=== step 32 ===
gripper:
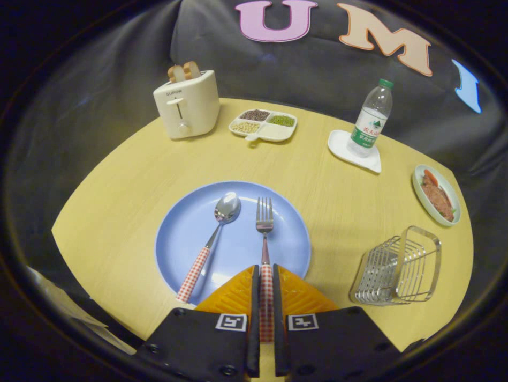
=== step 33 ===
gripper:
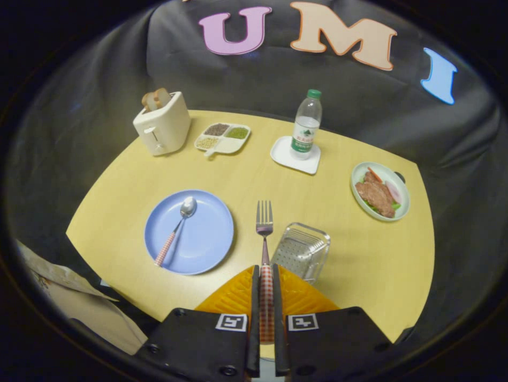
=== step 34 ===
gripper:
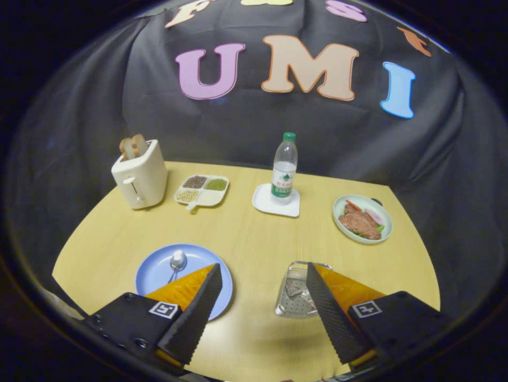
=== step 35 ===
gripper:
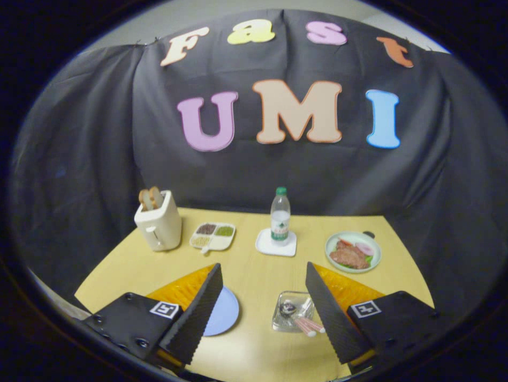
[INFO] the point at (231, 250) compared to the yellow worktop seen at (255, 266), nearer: yellow worktop seen at (255, 266)
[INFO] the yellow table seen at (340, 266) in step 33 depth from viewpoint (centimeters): 30.3
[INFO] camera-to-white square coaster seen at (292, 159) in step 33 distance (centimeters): 49.7
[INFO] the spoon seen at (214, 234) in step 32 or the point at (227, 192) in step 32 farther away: point at (227, 192) in step 32
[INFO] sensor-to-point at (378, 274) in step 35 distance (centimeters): 37.8
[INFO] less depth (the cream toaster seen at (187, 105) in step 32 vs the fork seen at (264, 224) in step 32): fork
